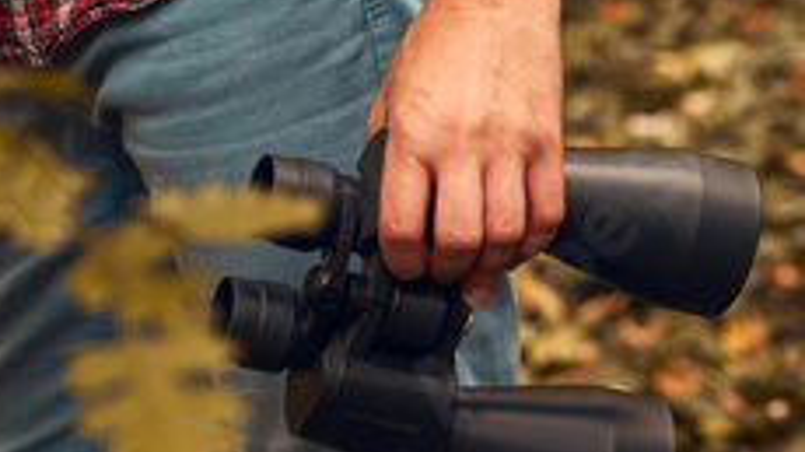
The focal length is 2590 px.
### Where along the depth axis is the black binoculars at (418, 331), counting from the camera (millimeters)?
1114 mm from the camera.

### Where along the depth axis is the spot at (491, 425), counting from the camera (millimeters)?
1119 mm from the camera.

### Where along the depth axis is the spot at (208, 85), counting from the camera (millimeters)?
1182 mm from the camera.

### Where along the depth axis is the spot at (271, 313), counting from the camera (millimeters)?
1092 mm from the camera.

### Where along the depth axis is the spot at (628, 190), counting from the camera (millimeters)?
1134 mm from the camera.

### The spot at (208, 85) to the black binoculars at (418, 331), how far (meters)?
Looks like 0.154 m.

